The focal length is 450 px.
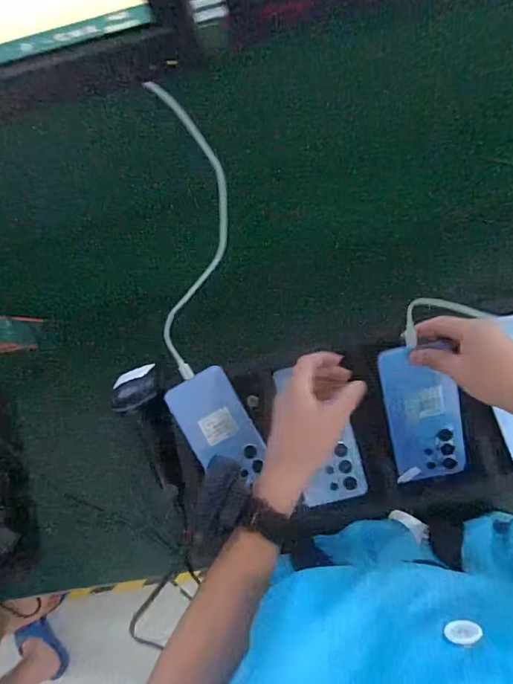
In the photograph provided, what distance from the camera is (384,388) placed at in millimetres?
500

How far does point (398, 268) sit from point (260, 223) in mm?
172

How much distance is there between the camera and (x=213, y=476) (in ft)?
1.789

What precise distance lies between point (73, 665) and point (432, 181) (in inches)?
58.44

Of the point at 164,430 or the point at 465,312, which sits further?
the point at 164,430

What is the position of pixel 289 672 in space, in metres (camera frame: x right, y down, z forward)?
(0.018, 0.178, 0.244)

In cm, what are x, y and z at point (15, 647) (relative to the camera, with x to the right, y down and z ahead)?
(-62.4, 79.4, 117.1)

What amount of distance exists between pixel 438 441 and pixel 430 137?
330 mm

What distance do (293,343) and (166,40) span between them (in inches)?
13.61

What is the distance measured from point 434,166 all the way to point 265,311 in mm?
247

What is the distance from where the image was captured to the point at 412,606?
28.2 cm

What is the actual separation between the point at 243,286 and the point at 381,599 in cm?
36.4

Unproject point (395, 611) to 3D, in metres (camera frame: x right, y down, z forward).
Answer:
(0.085, 0.166, 0.278)

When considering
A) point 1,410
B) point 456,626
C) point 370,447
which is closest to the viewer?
point 456,626

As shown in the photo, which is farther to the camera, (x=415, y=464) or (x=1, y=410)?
(x=1, y=410)

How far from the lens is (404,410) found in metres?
0.513

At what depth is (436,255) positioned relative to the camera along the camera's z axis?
51.3 cm

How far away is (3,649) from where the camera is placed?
3.790 ft

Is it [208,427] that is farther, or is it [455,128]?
[208,427]

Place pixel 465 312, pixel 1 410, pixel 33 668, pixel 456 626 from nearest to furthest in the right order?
pixel 456 626
pixel 465 312
pixel 1 410
pixel 33 668

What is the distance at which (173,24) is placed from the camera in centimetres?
41.3

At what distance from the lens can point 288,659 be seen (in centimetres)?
25.2

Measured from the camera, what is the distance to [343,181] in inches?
20.20
